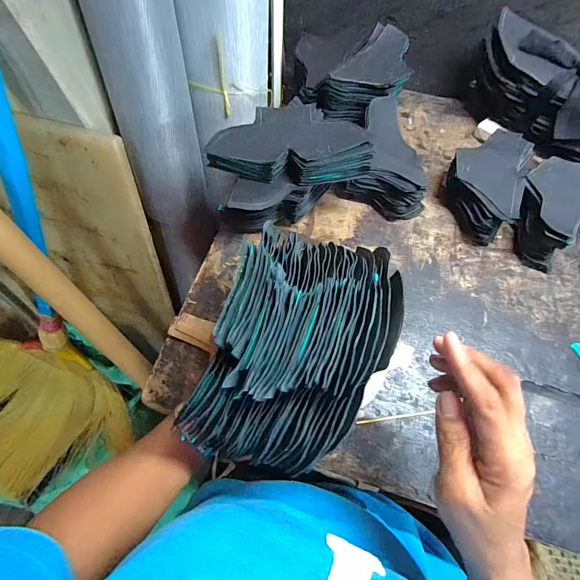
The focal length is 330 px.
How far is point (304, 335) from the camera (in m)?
0.222
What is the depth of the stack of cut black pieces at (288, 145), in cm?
41.8
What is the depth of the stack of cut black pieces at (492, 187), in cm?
46.4
